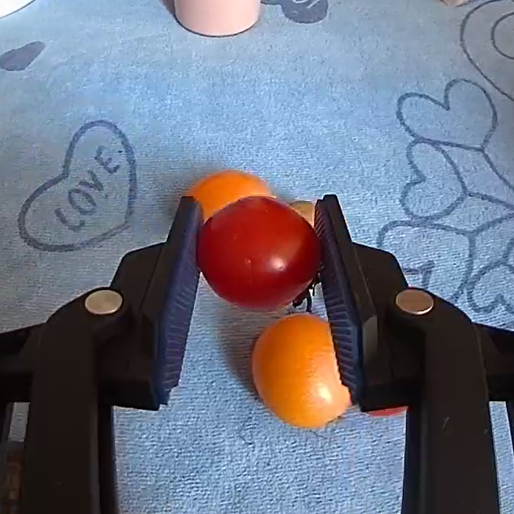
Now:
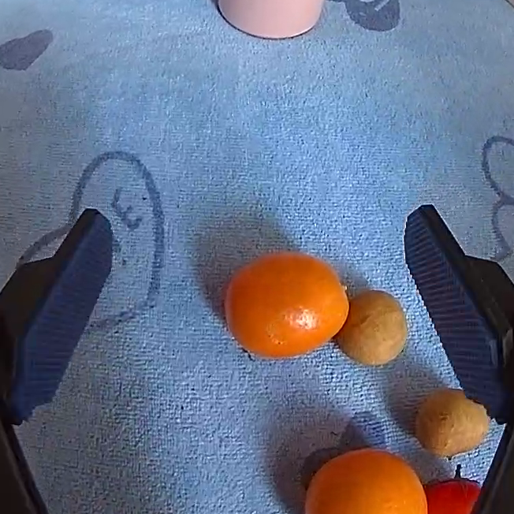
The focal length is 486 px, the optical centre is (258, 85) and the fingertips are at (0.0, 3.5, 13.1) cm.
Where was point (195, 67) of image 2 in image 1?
[158, 58]
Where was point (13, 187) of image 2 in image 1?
[18, 152]
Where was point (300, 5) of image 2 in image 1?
[240, 9]
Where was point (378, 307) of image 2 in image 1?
[308, 216]
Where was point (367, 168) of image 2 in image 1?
[296, 121]
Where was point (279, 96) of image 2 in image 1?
[224, 74]
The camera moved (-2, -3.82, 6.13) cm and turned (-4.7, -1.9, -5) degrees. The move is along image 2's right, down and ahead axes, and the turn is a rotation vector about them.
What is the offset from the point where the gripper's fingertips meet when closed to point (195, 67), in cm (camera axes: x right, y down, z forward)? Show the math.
Match in image 1: (158, 58)
Lens distortion: small
Without the rotation = (158, 58) rotated by (4.7, 1.9, 5) degrees = (178, 10)
Parallax in y = 10 - 67 = -57 px
Pixels from centre = 10 - 85 = -75 px
Depth = (focal length * move down - pixels from centre * move ahead) / parallax = (486 * (-3.82) - (-75) * 6.13) / (-57) = (-1856.52 - (-459.75)) / (-57) = -1396.77 / (-57) = 24.5 cm
Right of the camera = (x - centre x) * depth / focal length = (195 - 258) * 24.5 / 486 = -3.2 cm
Down from the camera = (y - centre y) * depth / focal length = (67 - 85) * 24.5 / 486 = -0.9 cm
From the fingertips = (right, down, depth) - fingertips = (-3.2, -0.9, 24.5) - (0.0, 3.5, 13.1) = (-3.2, -4.4, 11.4) cm
Between the fingers? no
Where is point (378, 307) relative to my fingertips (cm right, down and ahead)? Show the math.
Match in image 1: (308, 216)
Lens distortion: too large to triangulate
Depth by eye ~ 15.4 cm
Right of the camera ~ 4.2 cm
Down from the camera ~ 7.8 cm
From the fingertips = (right, down, depth) - fingertips = (4.2, 7.8, 15.4) - (0.0, 3.5, 13.1) = (4.2, 4.3, 2.3) cm
Between the fingers? no
